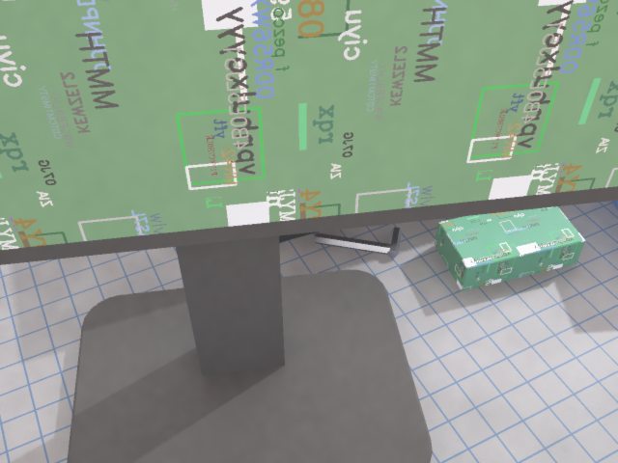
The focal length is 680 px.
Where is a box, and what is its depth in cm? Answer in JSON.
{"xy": [507, 245], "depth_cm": 50.5}
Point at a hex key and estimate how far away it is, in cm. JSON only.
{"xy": [364, 244], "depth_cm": 53.3}
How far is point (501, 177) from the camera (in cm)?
34.2
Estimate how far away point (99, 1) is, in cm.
24.8
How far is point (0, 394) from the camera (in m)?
0.447
